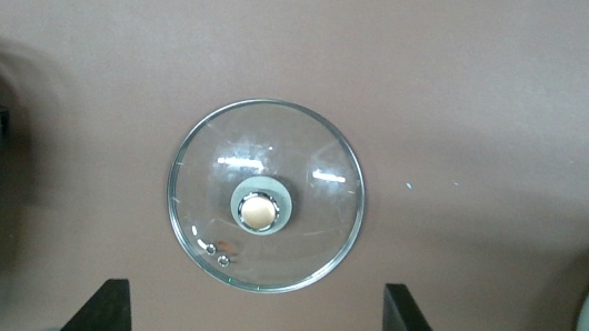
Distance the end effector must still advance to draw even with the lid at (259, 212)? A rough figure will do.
Along the gripper's pointing direction, the lid at (259, 212) lies ahead of the fingertips by 31 cm.
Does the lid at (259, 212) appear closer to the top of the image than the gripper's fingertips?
Yes.
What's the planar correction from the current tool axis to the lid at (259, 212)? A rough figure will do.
The sideways and vertical offset from the gripper's axis to the lid at (259, 212) is 2 cm left and 4 cm down.
